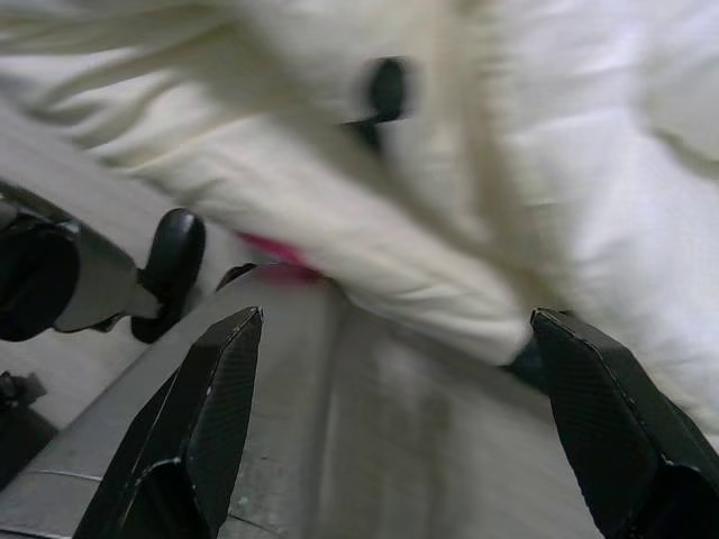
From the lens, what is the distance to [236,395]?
0.303 ft

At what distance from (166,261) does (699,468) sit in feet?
2.14

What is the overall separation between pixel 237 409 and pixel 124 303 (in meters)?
0.44

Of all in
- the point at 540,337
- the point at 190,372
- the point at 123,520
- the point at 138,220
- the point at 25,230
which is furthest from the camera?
the point at 138,220

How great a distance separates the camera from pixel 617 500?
0.254ft

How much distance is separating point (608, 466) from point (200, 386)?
0.07m

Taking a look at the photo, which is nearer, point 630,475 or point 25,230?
point 630,475

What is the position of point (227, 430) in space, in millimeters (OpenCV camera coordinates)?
(-26, 32, 87)

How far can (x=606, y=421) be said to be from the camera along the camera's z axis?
8.0 centimetres

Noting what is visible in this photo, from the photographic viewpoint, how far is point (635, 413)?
0.07 meters

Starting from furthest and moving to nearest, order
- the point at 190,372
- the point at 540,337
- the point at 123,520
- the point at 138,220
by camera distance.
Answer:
the point at 138,220, the point at 540,337, the point at 190,372, the point at 123,520

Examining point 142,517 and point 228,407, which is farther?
point 228,407

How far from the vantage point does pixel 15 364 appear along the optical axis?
0.67 meters

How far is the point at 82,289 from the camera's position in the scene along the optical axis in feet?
1.22

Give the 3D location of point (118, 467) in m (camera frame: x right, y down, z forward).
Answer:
(-0.036, 0.031, 0.067)

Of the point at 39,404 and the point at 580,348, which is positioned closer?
the point at 580,348

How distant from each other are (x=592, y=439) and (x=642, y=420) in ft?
0.05

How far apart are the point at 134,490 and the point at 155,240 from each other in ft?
2.07

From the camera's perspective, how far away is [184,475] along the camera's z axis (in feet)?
0.23

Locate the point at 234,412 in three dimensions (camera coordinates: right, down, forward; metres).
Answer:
(-0.025, 0.030, 0.090)

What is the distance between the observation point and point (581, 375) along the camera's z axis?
91mm

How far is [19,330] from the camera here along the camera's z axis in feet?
1.07
